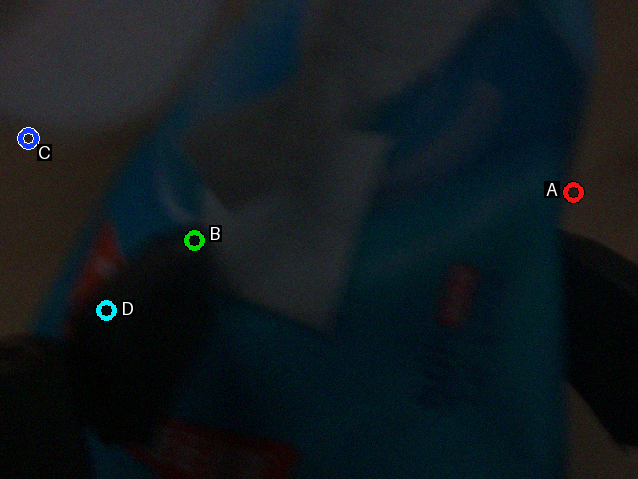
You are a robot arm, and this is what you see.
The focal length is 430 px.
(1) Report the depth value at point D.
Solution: 0.068m
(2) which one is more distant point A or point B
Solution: point A
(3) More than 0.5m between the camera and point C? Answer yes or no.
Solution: no
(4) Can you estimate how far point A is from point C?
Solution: 0.272m
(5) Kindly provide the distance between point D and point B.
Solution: 0.029m
